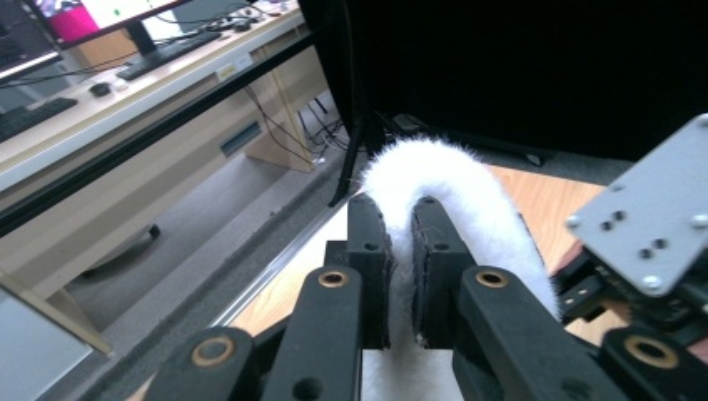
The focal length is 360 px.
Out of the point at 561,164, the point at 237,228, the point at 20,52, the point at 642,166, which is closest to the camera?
the point at 642,166

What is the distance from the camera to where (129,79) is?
1322mm

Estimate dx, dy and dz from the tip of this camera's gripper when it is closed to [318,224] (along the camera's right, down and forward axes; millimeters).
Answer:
(-167, 96, 1457)

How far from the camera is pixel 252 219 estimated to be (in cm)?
170.8

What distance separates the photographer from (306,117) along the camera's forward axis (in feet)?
7.408

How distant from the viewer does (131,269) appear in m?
1.657

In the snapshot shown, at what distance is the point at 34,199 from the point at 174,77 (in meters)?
0.632

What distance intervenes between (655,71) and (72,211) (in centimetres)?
182.6

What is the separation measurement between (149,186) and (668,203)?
4.746 feet

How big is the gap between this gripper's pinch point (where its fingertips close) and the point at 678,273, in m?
0.139

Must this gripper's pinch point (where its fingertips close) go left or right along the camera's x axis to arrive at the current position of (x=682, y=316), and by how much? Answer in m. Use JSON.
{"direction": "right", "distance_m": 0.158}

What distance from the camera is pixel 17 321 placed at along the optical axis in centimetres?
108.9

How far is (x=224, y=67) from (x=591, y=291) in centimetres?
142.6

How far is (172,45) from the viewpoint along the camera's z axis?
1.513m

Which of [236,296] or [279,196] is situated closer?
[236,296]

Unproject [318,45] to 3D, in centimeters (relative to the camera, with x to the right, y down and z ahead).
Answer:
(-13.6, -58.0, 135.4)

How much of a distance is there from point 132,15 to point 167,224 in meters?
0.962

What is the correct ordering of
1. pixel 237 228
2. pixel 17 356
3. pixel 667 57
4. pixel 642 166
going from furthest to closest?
pixel 237 228 → pixel 17 356 → pixel 667 57 → pixel 642 166

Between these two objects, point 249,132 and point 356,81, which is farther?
point 249,132

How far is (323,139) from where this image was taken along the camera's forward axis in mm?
2071

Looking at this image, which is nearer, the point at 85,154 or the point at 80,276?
the point at 85,154

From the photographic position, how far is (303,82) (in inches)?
67.64

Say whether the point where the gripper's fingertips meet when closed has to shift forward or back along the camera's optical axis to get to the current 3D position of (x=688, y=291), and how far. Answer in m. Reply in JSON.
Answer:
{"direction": "forward", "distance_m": 0.060}

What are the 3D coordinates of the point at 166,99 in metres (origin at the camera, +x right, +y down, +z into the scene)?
(-0.643, -0.347, 1.232)

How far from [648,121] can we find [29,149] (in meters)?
1.888

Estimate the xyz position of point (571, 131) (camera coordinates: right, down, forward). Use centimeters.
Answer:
(79.9, -25.6, 132.4)

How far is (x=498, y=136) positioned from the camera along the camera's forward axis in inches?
60.59
